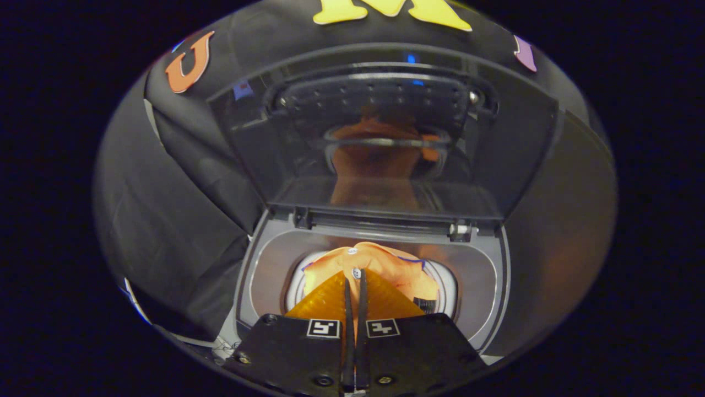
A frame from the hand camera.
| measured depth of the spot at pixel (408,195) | 19.4 cm |
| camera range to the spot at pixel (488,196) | 16.7 cm |
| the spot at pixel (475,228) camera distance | 18.2 cm |
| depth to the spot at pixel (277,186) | 22.6 cm |
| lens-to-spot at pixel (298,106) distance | 12.9 cm |
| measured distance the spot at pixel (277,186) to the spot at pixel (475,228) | 26.6 cm |
